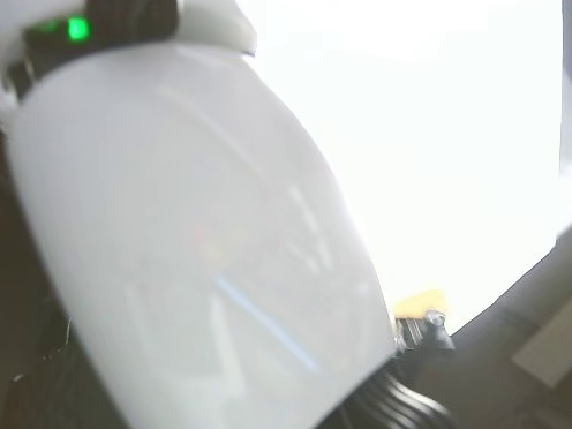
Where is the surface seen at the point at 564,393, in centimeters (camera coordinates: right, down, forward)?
(122.2, 77.7, 155.0)

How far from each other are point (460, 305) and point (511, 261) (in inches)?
4.53

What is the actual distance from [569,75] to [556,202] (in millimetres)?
197

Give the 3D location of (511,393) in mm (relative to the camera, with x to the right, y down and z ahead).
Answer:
(1015, 799, 1600)

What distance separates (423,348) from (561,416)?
5.924 feet

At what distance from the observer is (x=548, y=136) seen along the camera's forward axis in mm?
545

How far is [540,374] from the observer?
1553 mm

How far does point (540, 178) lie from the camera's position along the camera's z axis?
57.4 centimetres

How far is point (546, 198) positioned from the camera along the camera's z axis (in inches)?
23.70

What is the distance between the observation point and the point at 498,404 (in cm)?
159.6

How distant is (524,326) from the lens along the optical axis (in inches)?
68.17

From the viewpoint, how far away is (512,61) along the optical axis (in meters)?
0.456

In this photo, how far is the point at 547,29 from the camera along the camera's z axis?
457 mm

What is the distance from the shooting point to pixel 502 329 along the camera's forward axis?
1.778 meters

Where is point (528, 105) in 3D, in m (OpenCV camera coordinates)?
(0.307, -0.137, 0.499)
